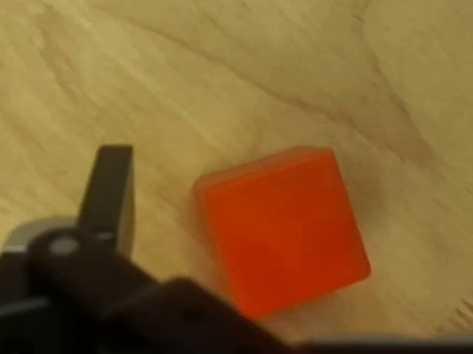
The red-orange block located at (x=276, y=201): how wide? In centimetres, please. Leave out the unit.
3.3
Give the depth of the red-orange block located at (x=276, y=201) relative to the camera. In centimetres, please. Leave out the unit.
17.3
